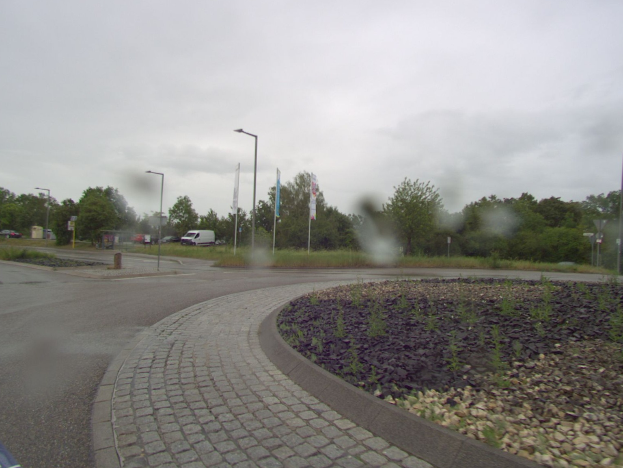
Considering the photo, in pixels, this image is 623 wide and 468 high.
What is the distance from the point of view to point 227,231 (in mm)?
64724

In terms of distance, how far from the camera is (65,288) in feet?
45.4

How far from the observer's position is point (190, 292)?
12204 mm

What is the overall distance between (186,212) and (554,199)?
64190 mm

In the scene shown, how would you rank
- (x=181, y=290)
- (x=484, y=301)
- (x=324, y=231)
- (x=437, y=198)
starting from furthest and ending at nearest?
(x=324, y=231) > (x=437, y=198) > (x=181, y=290) > (x=484, y=301)

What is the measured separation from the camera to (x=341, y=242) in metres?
62.5

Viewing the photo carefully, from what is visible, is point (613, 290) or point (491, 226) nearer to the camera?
point (613, 290)

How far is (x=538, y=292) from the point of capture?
883 centimetres

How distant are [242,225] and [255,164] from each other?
3745cm

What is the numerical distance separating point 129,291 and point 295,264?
1309 cm

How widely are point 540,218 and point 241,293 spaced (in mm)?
64235

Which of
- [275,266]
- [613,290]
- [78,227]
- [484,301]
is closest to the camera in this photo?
[484,301]

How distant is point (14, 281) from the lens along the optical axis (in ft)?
52.1

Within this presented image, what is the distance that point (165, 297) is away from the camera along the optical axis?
11.0 m

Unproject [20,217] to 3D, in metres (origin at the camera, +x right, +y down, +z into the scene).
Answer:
(-53.05, -2.99, 72.21)

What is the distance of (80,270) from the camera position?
22.4 m

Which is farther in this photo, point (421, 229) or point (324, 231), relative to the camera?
point (324, 231)

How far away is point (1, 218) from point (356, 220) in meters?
67.7

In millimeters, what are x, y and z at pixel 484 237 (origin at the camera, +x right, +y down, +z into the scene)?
(23698, 403, 56155)

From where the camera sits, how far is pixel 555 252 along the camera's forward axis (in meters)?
53.5

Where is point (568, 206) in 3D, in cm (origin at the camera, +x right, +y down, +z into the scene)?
(4427, -468, 7105)

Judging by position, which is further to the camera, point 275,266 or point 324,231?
point 324,231

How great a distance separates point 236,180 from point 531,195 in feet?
216
